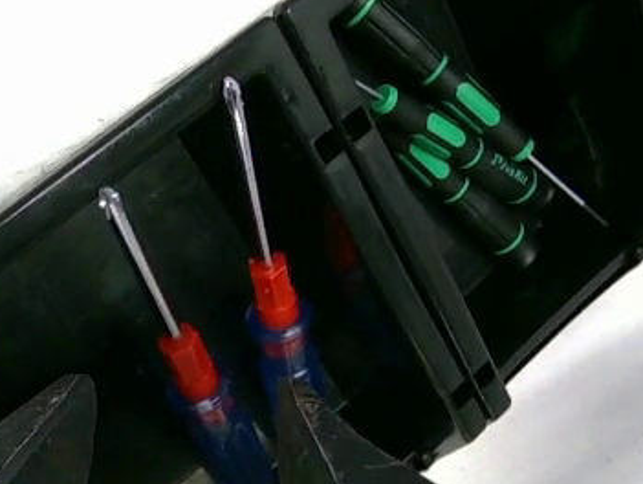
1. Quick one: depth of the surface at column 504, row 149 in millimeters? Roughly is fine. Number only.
291
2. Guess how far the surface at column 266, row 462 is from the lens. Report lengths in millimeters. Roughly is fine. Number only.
246
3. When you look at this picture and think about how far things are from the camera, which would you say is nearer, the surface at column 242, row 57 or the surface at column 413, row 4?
surface at column 242, row 57
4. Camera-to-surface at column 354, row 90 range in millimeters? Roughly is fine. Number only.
189
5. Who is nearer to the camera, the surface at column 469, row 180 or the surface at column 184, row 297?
surface at column 184, row 297
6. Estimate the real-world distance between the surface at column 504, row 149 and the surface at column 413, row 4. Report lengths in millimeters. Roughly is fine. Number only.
65
